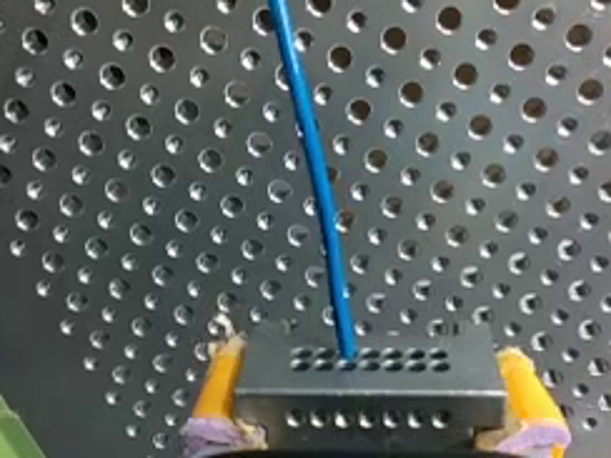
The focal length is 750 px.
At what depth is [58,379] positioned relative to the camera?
1.133 feet

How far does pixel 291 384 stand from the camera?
119 mm

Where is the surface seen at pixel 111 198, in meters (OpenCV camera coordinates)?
(-0.076, -0.012, 0.303)

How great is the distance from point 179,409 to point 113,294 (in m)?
0.064

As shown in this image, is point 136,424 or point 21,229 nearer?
point 21,229

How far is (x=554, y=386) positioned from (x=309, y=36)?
0.596ft

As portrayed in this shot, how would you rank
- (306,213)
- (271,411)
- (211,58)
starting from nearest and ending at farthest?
(271,411)
(211,58)
(306,213)

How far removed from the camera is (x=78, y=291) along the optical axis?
0.323 m

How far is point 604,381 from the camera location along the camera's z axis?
1.042 ft

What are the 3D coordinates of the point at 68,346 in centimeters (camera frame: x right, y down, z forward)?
(-10.3, 5.2, 33.7)

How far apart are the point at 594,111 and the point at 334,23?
0.098 metres

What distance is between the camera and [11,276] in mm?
323

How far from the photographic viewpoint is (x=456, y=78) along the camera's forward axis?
27.0 centimetres

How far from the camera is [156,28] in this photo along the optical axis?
0.892ft

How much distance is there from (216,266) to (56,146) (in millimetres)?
76

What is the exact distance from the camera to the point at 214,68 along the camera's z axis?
0.905 feet

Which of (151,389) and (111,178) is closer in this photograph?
(111,178)

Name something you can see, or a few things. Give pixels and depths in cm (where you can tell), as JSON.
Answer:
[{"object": "blue cable", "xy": [306, 136]}, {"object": "grey connector block", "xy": [366, 371], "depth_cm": 12.2}]
